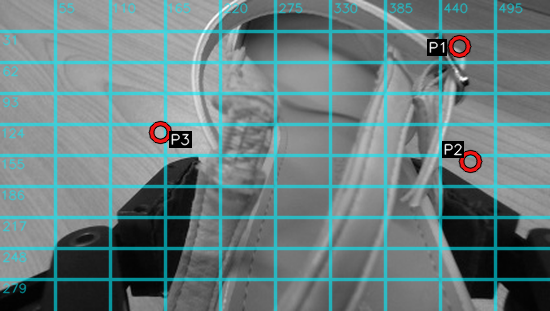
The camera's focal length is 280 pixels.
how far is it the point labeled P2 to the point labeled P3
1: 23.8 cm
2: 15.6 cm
2: 15.6 cm
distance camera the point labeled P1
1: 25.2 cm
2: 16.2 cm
2: 16.2 cm
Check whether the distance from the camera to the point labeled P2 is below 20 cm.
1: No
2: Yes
2: Yes
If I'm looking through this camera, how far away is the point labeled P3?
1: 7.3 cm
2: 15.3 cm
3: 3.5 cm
2: 15.3 cm
